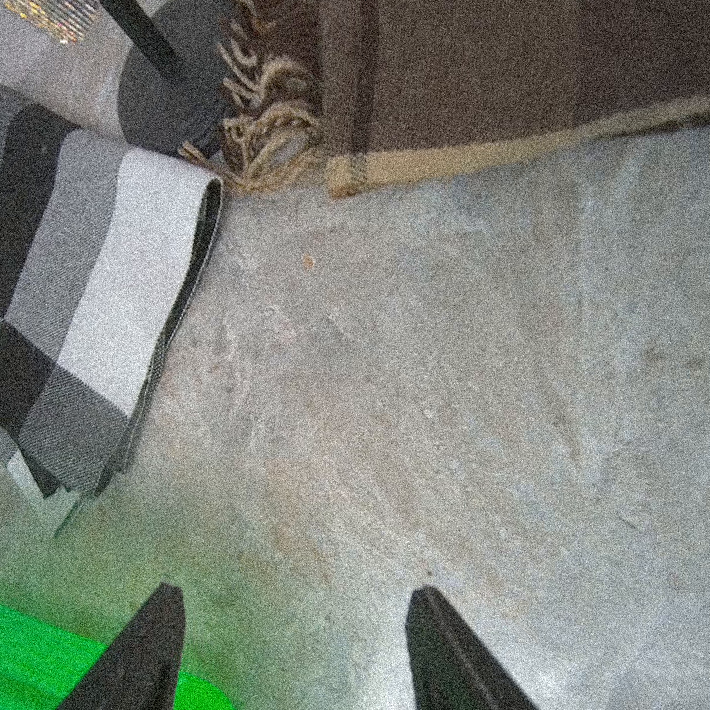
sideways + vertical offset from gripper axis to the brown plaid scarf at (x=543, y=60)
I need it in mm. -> Right 104 millimetres and up 120 millimetres.
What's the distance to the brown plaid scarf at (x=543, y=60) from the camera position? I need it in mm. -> 173 millimetres.
